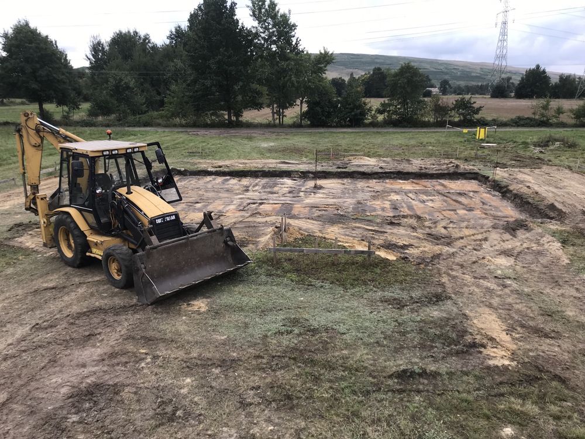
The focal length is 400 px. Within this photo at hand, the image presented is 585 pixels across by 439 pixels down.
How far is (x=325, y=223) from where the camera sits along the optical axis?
38.5ft

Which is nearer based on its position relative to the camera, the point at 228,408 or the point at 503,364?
the point at 228,408

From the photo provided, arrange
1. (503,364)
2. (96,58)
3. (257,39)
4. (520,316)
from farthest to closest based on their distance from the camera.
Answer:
1. (96,58)
2. (257,39)
3. (520,316)
4. (503,364)

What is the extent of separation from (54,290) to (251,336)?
166 inches

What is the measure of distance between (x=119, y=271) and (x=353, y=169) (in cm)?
1327

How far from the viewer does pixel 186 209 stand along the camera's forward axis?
1341 centimetres

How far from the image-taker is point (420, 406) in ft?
15.5

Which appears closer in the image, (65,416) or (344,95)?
(65,416)

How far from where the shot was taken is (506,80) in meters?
71.9

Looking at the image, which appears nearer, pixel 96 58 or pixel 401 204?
pixel 401 204

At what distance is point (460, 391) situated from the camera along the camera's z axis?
497cm

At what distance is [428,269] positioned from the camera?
28.4 feet

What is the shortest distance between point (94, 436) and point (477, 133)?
2912 cm

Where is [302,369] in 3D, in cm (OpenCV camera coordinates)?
(13, 200, 531)

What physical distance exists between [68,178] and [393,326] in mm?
7199

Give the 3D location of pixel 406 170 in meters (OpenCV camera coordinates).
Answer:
(5.31, -2.31, 18.61)

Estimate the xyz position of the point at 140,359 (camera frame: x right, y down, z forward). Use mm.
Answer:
(-2111, 1940, 5547)

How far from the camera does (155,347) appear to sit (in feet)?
19.0

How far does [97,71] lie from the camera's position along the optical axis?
55062mm

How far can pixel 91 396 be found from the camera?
4863mm

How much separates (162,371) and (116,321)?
1669 mm

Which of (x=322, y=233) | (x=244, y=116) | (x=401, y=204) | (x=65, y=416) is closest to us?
(x=65, y=416)

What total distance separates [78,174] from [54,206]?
94.2 inches
